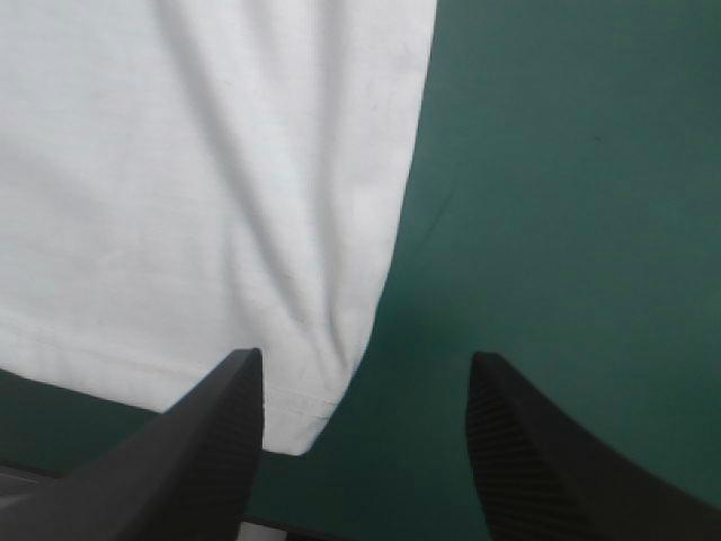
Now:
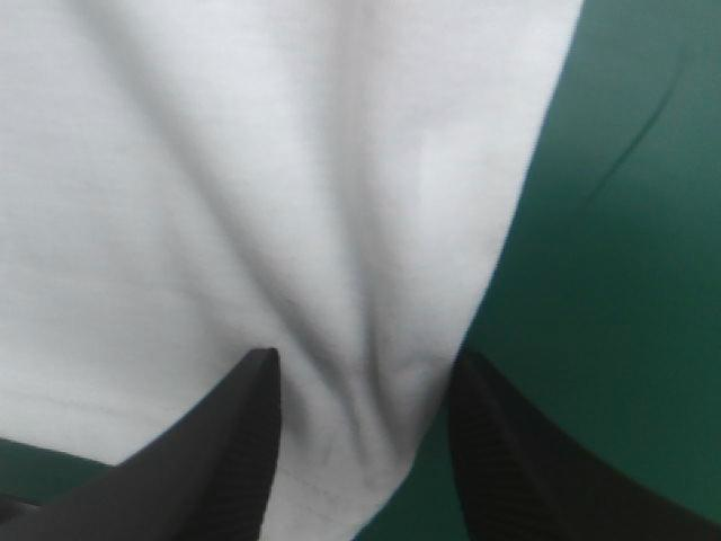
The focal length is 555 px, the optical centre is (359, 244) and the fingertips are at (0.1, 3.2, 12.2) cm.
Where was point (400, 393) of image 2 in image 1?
[345, 325]
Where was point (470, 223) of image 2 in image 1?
[379, 231]
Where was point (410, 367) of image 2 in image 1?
[351, 309]
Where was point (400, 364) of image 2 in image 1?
[346, 307]
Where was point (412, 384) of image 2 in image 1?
[352, 319]
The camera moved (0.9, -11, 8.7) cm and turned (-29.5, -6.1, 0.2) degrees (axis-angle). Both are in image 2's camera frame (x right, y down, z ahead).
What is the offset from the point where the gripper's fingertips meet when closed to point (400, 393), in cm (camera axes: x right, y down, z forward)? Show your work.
Same point in image 1: (345, 325)
Lens distortion: small
Without the rotation = (345, 325) rotated by (29.5, 6.1, -0.2) degrees = (406, 28)
Shift in y = 28 - 393 = -365 px
Pixels from centre = 28 - 244 = -216 px
Depth = (focal length * move down - pixels from centre * move ahead) / shift = (555 * (-11) - (-216) * 8.7) / (-365) = (-6105 - (-1879.2)) / (-365) = -4225.8 / (-365) = 11.6 cm
Right of the camera = (x - centre x) * depth / focal length = (400 - 359) * 11.6 / 555 = 0.9 cm
Down from the camera = (y - centre y) * depth / focal length = (393 - 244) * 11.6 / 555 = 3.1 cm
Offset = (right, down, depth) - fingertips = (0.9, 3.1, 11.6) - (0.1, 3.2, 12.2) = (0.8, -0.1, -0.6) cm
Would closing now pinch that exact spot? yes
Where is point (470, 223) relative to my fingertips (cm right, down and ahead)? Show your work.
Same point in image 1: (379, 231)
Lens distortion: small
Without the rotation = (379, 231) rotated by (29.5, 6.1, -0.2) degrees = (448, -90)
Shift in y = -90 - 223 = -313 px
Pixels from centre = -90 - 244 = -334 px
Depth = (focal length * move down - pixels from centre * move ahead) / shift = (555 * (-11) - (-334) * 8.7) / (-313) = (-6105 - (-2905.8)) / (-313) = -3199.2 / (-313) = 10.2 cm
Right of the camera = (x - centre x) * depth / focal length = (470 - 359) * 10.2 / 555 = 2.0 cm
Down from the camera = (y - centre y) * depth / focal length = (223 - 244) * 10.2 / 555 = -0.4 cm
Offset = (right, down, depth) - fingertips = (2.0, -0.4, 10.2) - (0.1, 3.2, 12.2) = (1.9, -3.6, -2.0) cm
Would closing now pinch that exact spot? no
